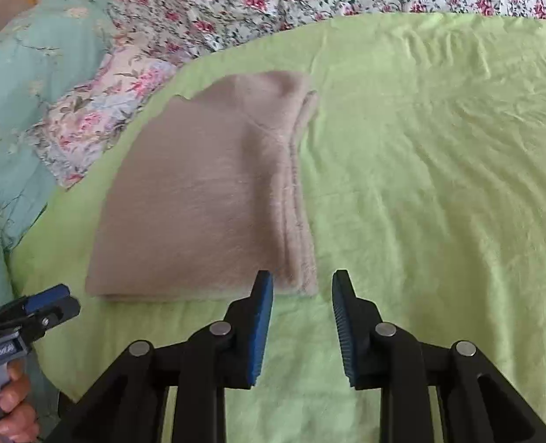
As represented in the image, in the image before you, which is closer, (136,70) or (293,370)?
(293,370)

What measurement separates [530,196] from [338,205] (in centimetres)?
15.1

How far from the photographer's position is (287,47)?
40.9 cm

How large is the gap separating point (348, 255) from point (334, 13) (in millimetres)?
498

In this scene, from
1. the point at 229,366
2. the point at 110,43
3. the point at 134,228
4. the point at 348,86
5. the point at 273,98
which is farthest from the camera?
the point at 110,43

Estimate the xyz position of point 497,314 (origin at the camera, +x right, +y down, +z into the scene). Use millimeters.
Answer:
(120, 53, 103)

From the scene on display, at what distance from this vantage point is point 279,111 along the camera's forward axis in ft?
0.716

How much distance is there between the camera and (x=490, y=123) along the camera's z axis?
17.8 cm

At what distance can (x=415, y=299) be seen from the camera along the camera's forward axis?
0.141 metres

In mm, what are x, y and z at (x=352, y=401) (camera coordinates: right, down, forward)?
(41, 100, 121)

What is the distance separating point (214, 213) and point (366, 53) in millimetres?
326

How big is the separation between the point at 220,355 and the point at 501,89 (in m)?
0.345

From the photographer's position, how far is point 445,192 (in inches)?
6.65

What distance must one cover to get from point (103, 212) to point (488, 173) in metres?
0.356

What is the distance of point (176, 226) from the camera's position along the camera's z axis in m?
0.198

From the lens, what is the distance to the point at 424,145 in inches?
8.13

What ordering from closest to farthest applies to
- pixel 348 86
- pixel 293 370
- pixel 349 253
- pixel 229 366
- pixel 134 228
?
pixel 229 366 → pixel 293 370 → pixel 349 253 → pixel 134 228 → pixel 348 86

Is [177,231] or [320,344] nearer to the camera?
[320,344]

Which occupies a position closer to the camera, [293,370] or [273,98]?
[293,370]

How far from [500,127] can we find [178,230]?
0.292 m

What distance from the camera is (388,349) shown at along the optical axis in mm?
67

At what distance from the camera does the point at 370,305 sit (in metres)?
0.090

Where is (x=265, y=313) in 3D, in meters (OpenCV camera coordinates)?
(-0.003, 0.034, 0.096)
